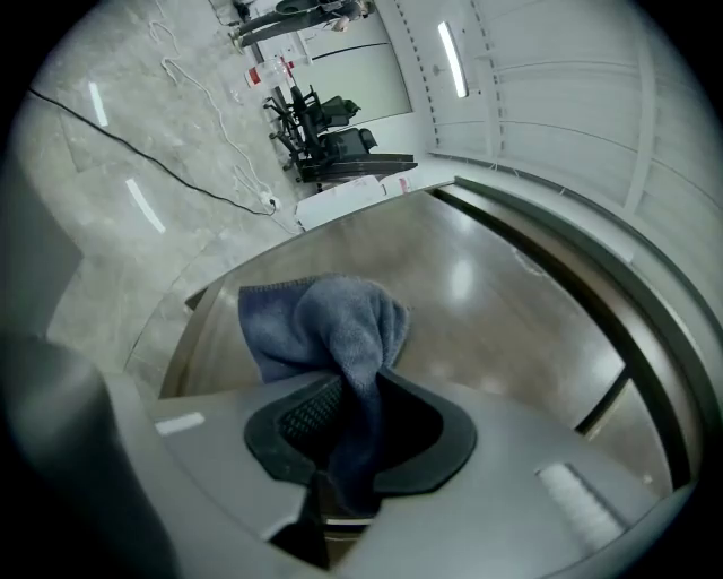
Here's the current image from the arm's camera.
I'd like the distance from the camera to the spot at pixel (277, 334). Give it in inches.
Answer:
4.4 in
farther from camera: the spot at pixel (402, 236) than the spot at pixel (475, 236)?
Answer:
Yes
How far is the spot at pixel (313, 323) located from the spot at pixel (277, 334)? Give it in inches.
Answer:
1.3 in
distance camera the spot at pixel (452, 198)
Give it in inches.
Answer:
9.9 in
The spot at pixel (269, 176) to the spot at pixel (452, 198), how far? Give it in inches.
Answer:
56.7 in
